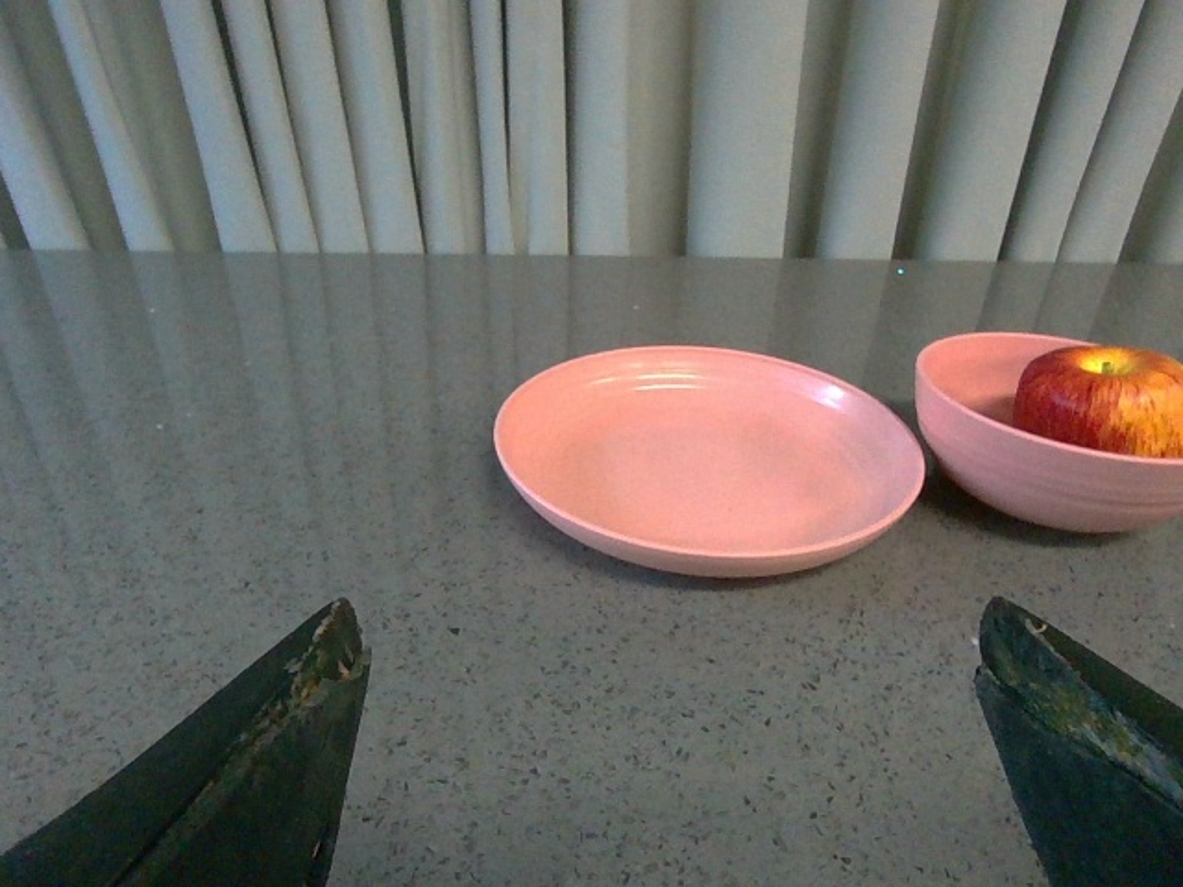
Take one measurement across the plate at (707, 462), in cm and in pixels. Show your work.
True size ≈ 18.6 cm
Opposite edges: (494, 445), (923, 478)
Apparent size = √((923 - 494)² + (478 - 445)²) = 430 px
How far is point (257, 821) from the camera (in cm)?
7.4
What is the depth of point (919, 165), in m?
0.71
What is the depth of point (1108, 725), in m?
0.08
